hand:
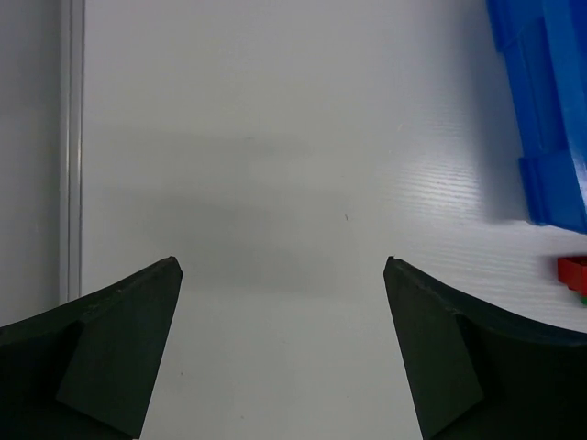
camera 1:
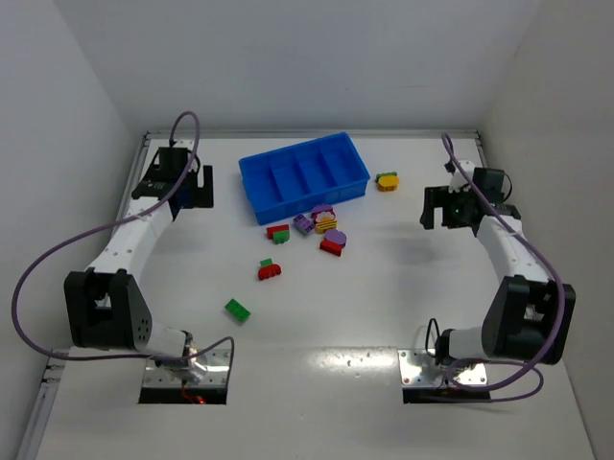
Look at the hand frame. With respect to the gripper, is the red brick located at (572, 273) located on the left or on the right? Right.
